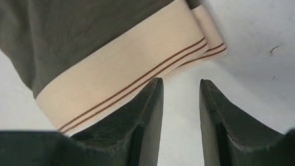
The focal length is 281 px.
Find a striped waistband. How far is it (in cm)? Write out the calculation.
Location: (128, 69)
Opposite edges: (43, 111), (211, 19)
Size in pixels = √((211 - 43)² + (111 - 19)²) = 192 px
Physical size ≈ 12.4 cm
Distance from the camera = focal length · physical size / size in pixels = 281 · 12.4 / 192 = 18.1 cm
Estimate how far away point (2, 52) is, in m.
0.227
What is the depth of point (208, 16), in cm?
17.0
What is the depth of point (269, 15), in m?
0.161
